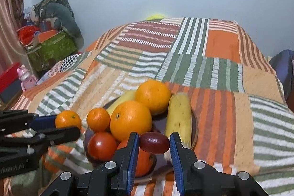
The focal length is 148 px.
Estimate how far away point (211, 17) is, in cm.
101.5
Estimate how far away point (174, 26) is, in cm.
50.5
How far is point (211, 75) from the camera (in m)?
0.346
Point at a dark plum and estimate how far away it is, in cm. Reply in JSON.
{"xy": [154, 142], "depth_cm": 11.1}
